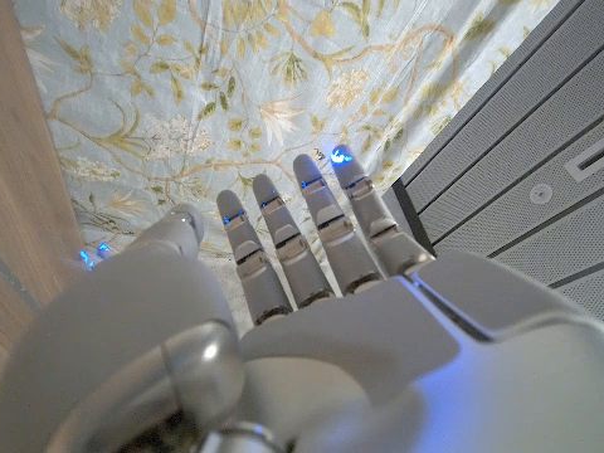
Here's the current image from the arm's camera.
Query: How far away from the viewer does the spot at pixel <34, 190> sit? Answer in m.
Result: I'd say 0.476 metres.
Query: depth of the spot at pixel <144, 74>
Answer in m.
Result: Somewhere near 0.481 metres.
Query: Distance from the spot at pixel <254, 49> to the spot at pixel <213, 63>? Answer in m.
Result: Somewhere around 0.075 metres.
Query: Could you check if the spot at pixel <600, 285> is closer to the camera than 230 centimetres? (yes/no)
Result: Yes.
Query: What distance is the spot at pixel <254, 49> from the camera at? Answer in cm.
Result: Somewhere near 48.3 centimetres.
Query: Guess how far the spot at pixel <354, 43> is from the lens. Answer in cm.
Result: Roughly 50.7 centimetres.
